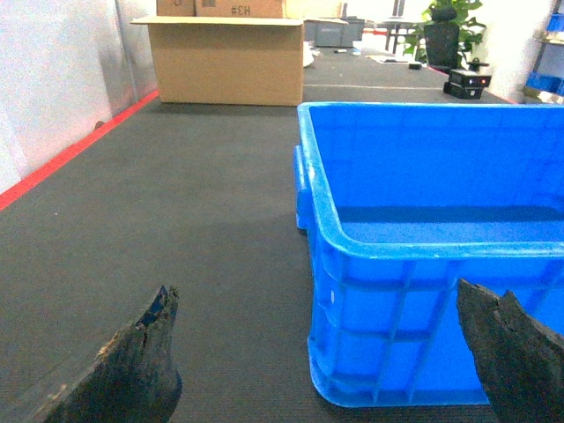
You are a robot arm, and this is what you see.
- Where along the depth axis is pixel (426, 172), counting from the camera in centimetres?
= 52.2
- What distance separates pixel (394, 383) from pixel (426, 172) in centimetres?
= 33.9
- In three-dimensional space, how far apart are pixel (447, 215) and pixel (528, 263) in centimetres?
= 34.3
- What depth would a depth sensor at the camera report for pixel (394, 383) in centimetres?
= 27.3
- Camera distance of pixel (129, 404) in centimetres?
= 7.6
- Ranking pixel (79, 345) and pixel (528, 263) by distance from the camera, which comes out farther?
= pixel (79, 345)
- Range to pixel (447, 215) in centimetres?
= 53.5
